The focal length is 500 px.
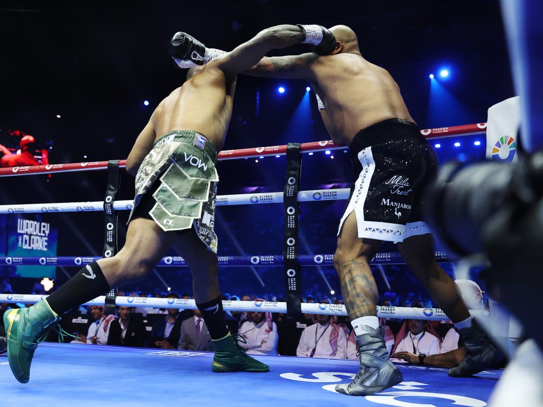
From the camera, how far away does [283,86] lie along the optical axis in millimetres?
10618

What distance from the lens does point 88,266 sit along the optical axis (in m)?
1.64

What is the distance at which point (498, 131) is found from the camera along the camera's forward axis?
6.48 ft

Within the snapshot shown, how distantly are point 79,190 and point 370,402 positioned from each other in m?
11.6

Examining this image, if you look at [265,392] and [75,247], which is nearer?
[265,392]

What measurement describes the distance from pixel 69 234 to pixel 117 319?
831 cm

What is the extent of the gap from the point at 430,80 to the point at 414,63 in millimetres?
711

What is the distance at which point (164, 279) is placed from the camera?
13.3m

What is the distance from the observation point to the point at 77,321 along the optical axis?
18.9 feet

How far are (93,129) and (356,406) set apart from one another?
10.5 m

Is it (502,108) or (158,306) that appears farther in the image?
(158,306)

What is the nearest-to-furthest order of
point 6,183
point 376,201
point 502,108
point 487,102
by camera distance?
point 376,201 < point 502,108 < point 487,102 < point 6,183

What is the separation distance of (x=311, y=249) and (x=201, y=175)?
10.7 metres

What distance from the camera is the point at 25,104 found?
9580mm

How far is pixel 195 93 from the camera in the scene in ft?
6.40

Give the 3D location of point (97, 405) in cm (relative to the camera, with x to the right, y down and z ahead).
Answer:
(-40, 47, 117)

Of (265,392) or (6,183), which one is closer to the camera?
(265,392)

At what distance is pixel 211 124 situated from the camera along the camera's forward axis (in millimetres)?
1906

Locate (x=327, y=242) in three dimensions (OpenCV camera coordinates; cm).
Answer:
(133, 94, 1196)

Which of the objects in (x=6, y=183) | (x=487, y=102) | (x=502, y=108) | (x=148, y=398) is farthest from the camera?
(x=6, y=183)

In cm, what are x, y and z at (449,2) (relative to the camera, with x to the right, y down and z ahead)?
(252, -285, 712)

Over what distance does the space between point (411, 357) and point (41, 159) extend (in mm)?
10391

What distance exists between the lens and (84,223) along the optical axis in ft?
42.2
